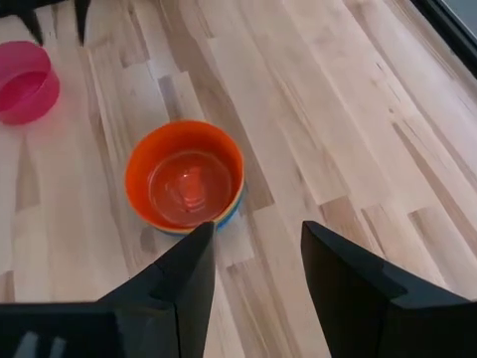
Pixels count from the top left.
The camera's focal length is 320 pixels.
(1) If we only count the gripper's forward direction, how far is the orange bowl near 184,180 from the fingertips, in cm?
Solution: 24.5 centimeters
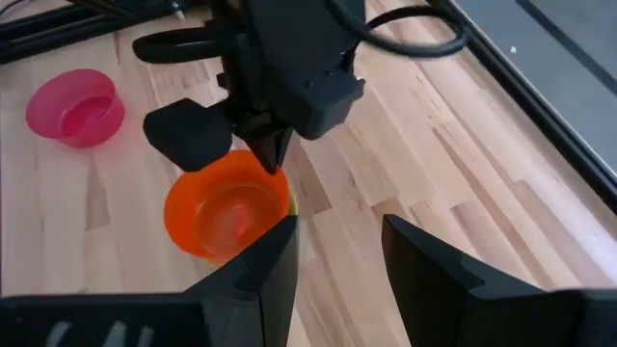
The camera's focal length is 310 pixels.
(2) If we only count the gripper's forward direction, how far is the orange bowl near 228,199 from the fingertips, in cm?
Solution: 23.7 centimeters
